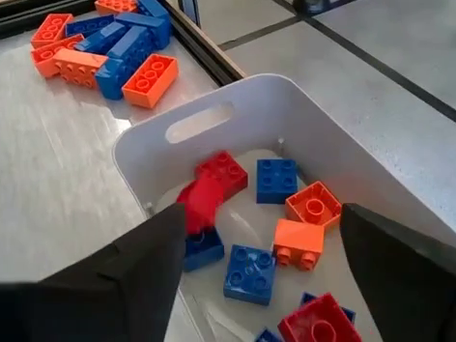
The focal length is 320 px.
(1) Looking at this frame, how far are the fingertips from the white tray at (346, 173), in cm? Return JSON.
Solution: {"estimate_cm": 12.4}
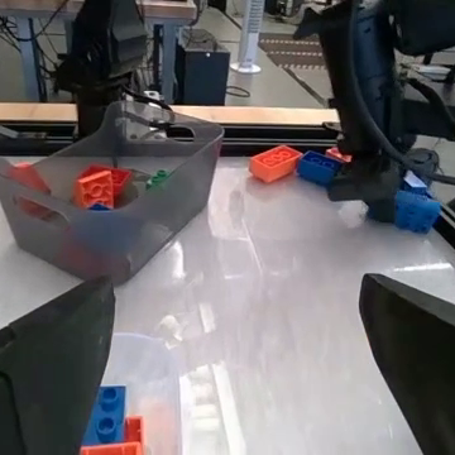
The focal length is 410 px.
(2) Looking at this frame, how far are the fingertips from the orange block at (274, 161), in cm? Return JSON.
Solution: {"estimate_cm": 41.3}
